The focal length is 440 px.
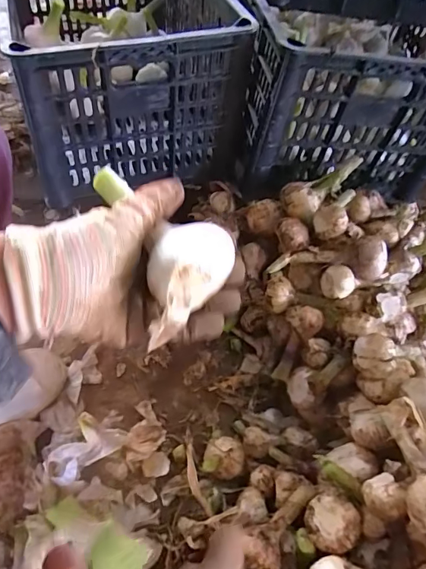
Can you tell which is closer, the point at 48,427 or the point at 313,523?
the point at 313,523

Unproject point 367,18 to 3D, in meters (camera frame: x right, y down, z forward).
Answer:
(0.208, -0.360, 0.604)

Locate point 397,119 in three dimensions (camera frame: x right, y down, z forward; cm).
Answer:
(24.5, -22.0, 59.9)

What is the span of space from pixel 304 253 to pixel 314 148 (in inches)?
6.37

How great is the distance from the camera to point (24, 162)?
2.244ft

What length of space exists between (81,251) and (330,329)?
0.42 m

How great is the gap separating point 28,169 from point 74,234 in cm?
51.4

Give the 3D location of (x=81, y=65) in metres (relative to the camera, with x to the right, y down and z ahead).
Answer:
(-0.146, -0.243, 0.471)

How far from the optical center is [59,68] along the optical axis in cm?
46.6

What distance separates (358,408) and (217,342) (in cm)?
21.7

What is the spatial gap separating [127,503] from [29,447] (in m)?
0.14

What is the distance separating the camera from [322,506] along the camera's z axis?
1.483 ft

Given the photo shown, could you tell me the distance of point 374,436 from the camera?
1.541 ft

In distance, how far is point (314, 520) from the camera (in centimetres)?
44.8

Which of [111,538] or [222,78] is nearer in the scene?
[111,538]

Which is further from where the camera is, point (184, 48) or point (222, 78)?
point (222, 78)

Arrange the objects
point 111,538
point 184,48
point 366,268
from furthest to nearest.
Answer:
1. point 366,268
2. point 184,48
3. point 111,538

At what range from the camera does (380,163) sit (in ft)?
2.15

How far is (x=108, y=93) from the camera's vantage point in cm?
50.8

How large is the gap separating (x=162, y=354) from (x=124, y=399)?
85mm

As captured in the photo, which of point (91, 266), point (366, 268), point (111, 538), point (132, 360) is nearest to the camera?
point (91, 266)

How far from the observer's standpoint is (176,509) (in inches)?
20.95

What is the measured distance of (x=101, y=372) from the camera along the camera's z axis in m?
0.62
